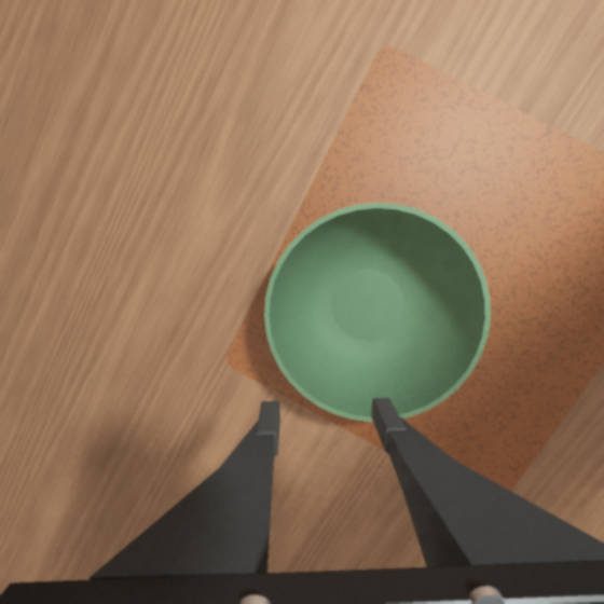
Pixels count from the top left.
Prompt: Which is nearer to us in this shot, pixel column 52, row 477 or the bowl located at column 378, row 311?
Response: bowl located at column 378, row 311

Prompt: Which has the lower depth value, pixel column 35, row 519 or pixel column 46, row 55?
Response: pixel column 46, row 55

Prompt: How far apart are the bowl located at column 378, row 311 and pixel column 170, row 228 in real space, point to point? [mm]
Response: 166

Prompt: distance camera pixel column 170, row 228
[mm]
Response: 258

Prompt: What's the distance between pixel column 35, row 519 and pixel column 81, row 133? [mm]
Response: 335

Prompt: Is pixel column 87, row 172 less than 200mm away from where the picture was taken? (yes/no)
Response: No.

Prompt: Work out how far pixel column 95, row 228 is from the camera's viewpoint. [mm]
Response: 264

